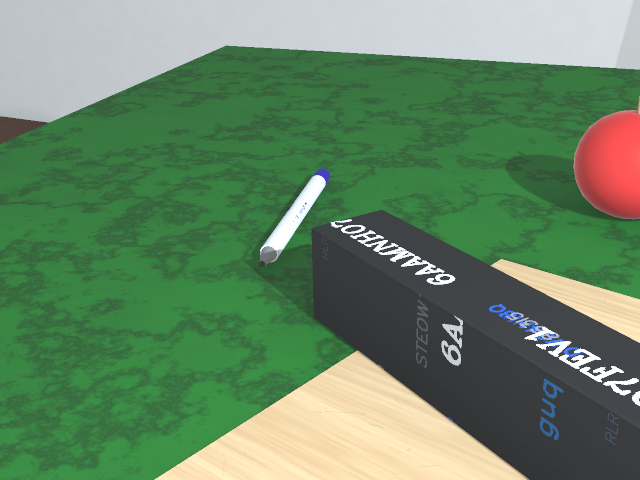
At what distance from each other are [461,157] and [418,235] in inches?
10.45

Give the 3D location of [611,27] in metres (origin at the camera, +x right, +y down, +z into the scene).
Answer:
(0.799, -0.582, 2.486)

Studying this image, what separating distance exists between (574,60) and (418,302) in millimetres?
2370

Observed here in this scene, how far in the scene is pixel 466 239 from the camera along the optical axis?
51.9 centimetres

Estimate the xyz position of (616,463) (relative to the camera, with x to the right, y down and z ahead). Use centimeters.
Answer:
(9.2, 6.9, 28.0)

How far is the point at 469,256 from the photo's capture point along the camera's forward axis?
382 millimetres

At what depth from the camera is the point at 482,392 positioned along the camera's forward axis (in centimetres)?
33.1

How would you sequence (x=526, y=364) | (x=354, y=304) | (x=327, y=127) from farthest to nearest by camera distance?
(x=327, y=127)
(x=354, y=304)
(x=526, y=364)

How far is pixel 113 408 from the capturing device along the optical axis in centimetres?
36.9

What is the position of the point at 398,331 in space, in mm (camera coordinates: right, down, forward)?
(32, 37, 371)

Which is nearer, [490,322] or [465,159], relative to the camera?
[490,322]

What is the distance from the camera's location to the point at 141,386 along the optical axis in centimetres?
38.3

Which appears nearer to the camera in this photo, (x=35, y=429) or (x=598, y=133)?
(x=35, y=429)

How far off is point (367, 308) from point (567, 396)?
0.115 m

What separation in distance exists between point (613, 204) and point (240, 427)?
0.278 meters

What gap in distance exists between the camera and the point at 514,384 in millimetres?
314

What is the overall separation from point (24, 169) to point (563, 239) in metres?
0.379

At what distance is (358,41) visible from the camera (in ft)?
9.276

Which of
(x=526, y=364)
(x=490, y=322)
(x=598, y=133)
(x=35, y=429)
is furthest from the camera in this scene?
(x=598, y=133)

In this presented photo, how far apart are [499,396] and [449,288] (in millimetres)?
50

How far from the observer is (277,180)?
618 millimetres

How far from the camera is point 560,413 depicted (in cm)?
29.7

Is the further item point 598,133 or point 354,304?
point 598,133
